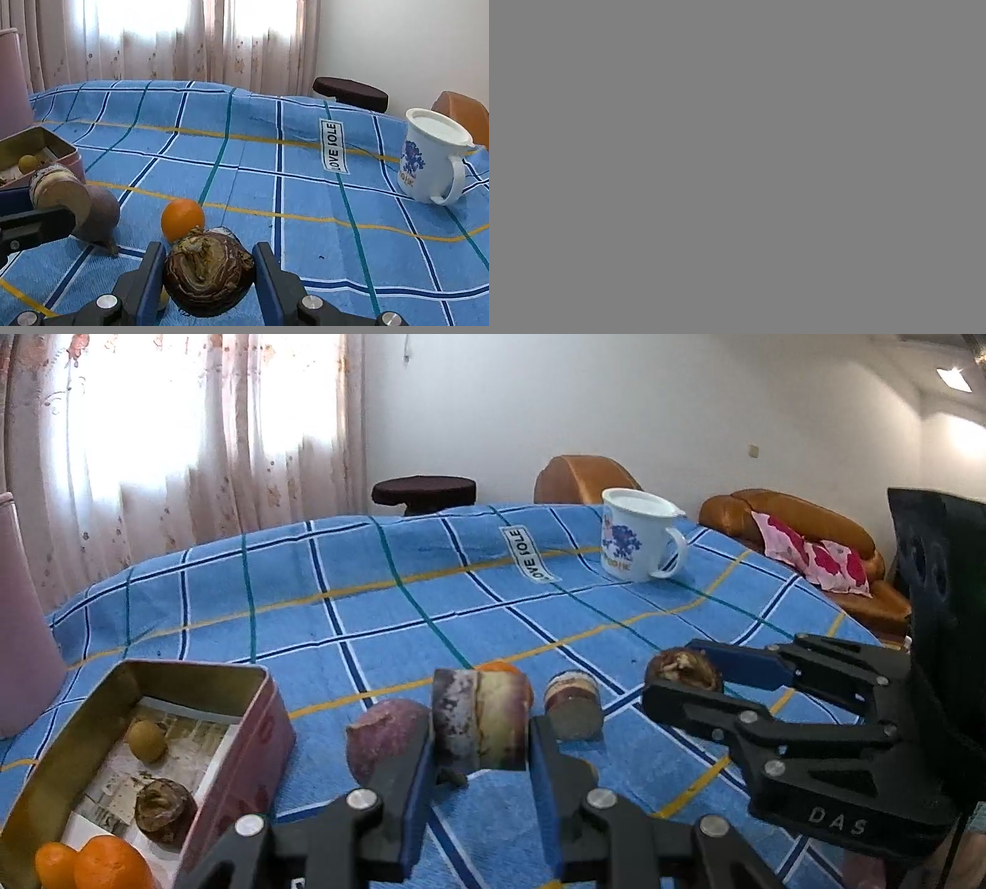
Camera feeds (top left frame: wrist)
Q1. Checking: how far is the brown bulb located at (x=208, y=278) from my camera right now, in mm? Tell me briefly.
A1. In this image, the depth of the brown bulb located at (x=208, y=278) is roughly 101 millimetres.

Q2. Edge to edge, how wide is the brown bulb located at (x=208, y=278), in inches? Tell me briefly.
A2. In reality, the brown bulb located at (x=208, y=278) is 1.5 inches wide.

